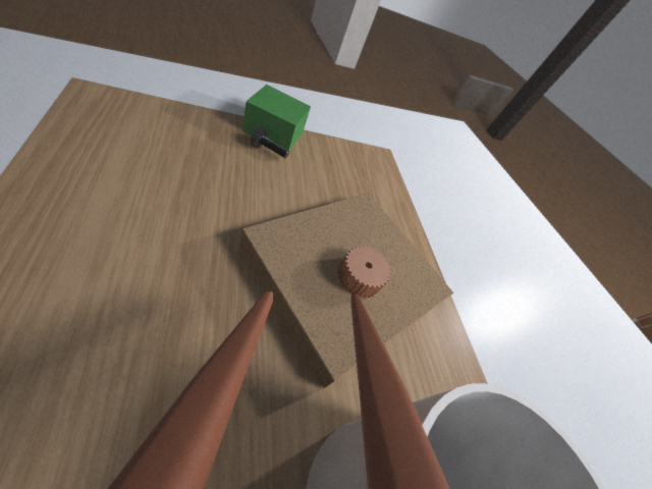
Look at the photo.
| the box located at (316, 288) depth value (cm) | 23 |
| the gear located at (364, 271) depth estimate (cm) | 23 |
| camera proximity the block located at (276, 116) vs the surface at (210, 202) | surface at (210, 202) |
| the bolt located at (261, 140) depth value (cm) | 33 |
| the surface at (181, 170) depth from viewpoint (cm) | 29 |
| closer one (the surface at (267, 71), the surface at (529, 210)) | surface at (529, 210) |
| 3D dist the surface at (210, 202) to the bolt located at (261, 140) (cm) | 10 |
